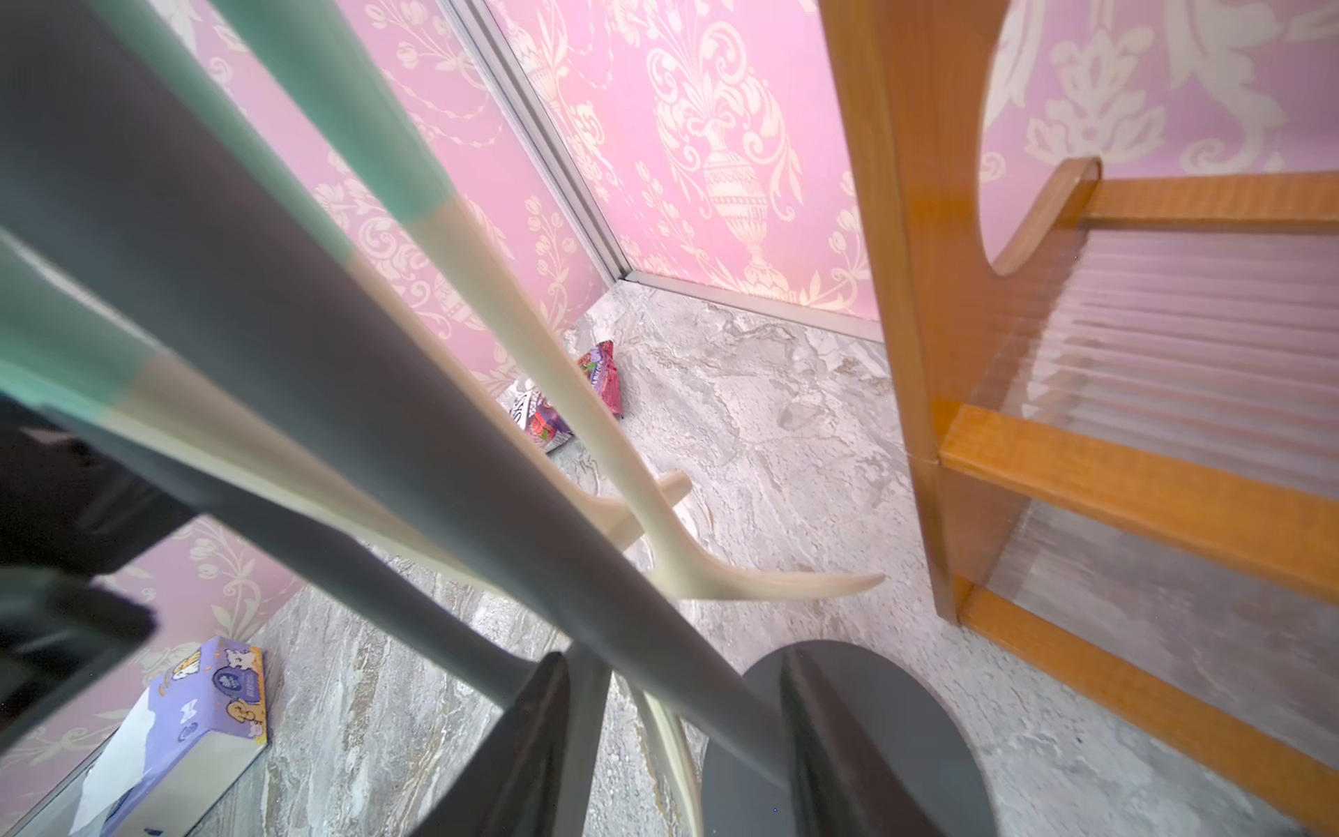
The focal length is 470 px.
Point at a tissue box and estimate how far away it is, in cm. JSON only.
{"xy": [202, 734], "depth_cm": 40.0}
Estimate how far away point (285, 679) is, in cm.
48.6
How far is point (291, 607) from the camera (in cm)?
56.1
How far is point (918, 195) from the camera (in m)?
0.10
